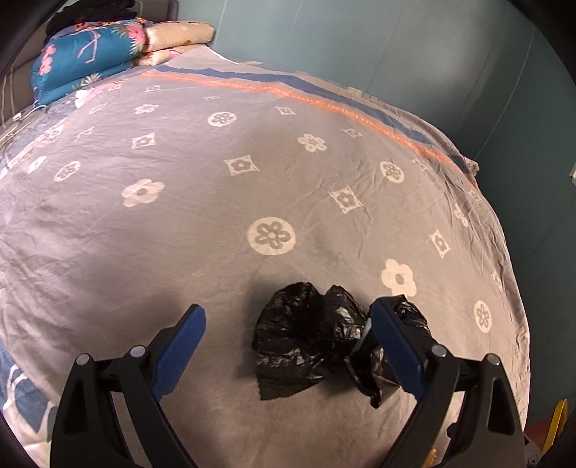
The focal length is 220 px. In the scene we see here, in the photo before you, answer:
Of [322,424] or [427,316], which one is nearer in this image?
[322,424]

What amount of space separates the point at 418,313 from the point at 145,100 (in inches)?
21.23

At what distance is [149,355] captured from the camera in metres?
0.065

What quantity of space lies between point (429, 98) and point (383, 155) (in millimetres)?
1196

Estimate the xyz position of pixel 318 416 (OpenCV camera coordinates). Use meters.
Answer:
(0.020, 0.113, 0.113)

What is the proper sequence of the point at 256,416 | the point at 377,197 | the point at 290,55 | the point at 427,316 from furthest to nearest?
the point at 290,55
the point at 377,197
the point at 427,316
the point at 256,416

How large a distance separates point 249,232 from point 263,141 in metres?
0.165

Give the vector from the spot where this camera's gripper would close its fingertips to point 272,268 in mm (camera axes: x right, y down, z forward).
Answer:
(-13, -16, 50)

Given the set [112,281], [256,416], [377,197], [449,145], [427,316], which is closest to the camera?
[256,416]

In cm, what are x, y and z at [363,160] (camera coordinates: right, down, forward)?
(11.6, -13.1, 31.2)

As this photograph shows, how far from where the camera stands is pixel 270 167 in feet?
0.851

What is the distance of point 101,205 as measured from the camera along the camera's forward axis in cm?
16.7

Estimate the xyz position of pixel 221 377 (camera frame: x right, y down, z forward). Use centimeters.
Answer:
(-4.2, 8.4, 11.8)

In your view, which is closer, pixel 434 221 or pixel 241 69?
pixel 434 221

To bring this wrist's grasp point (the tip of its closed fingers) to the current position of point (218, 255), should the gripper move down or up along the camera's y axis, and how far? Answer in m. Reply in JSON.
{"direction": "up", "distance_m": 0.026}

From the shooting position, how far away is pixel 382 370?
0.109m

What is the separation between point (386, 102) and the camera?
109.1 cm

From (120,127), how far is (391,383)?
0.460 meters

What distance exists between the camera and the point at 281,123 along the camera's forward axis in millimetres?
331

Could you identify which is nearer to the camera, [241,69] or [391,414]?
[391,414]

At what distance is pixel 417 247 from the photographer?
0.238m

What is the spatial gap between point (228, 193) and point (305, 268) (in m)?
0.111

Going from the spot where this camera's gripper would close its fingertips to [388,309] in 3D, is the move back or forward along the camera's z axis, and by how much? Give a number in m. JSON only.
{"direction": "back", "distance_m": 0.032}

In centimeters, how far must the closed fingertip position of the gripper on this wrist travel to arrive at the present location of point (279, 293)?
1.3

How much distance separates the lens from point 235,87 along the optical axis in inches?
16.22

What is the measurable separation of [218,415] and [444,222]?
36.4cm

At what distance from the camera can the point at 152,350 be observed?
0.228 feet
